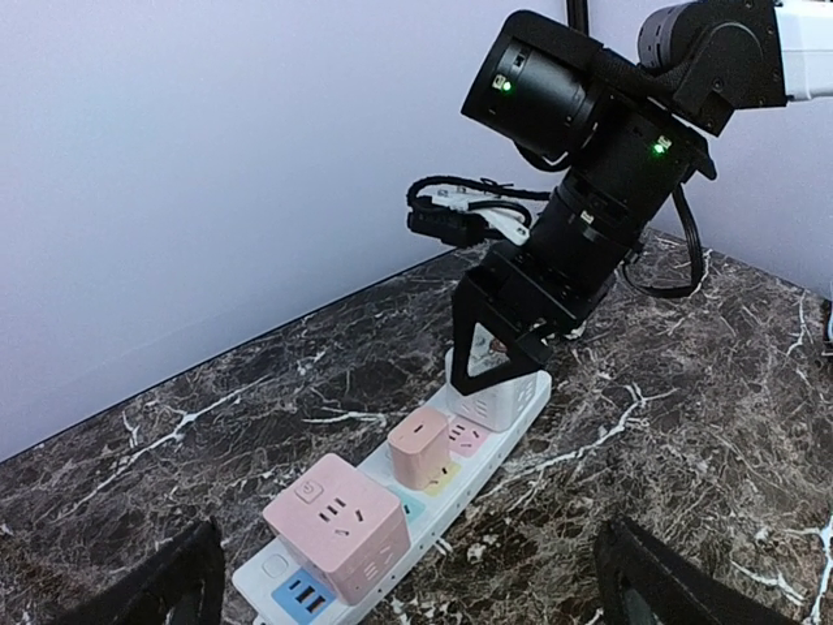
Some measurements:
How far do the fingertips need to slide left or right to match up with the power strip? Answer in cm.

right 1.5 centimetres

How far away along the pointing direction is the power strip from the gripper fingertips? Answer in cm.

14.5 centimetres

